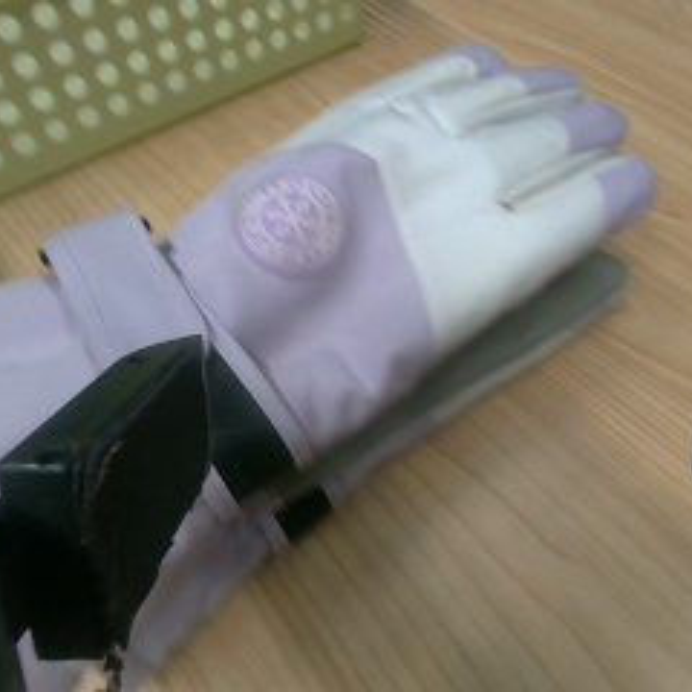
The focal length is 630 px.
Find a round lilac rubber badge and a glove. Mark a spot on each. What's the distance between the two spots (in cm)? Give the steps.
Round lilac rubber badge: pixel (286, 229), depth ≈ 16.4 cm
Glove: pixel (402, 223), depth ≈ 17.8 cm
Offset in the image plane ≈ 3.1 cm
Depth offset = 17.8 - 16.4 = 1.4 cm
Distance = √(offset in the image plane² + depth offset²) = √(3.1² + 1.4²) = 3.4 cm
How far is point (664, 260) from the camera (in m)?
0.264
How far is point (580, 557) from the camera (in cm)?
19.1
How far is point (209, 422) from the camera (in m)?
0.093
